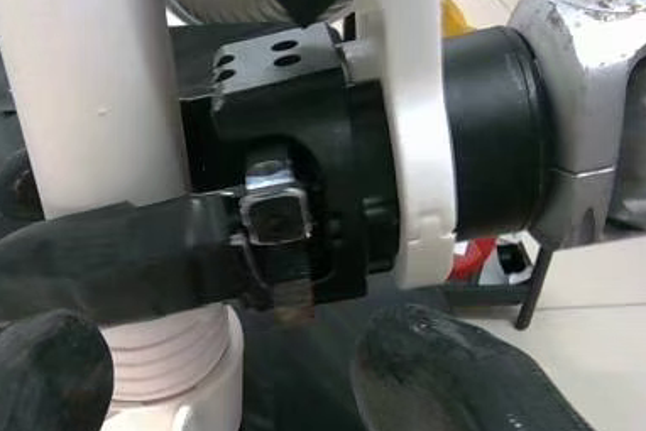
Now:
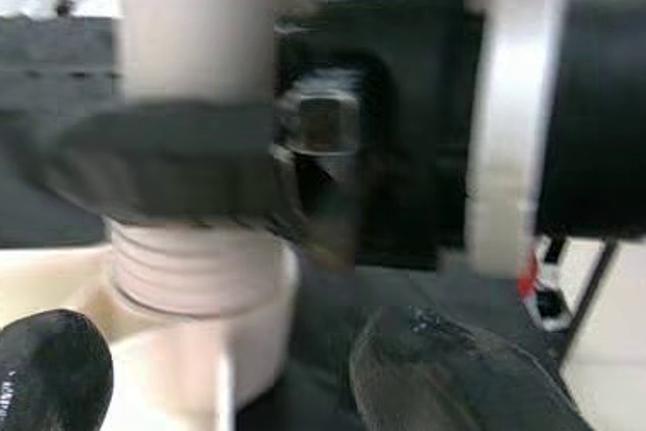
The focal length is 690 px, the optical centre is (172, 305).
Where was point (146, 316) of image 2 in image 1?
hidden
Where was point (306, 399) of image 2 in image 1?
out of view
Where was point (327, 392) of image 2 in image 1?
out of view
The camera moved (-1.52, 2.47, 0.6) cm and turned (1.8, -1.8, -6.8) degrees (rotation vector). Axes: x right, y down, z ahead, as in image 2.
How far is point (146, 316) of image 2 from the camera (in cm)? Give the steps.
Match in image 1: hidden, so can't triangulate
Estimated depth ≈ 18.1 cm
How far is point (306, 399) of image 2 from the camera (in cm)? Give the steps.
Match in image 1: out of view, so can't triangulate
Estimated depth ≈ 19.3 cm
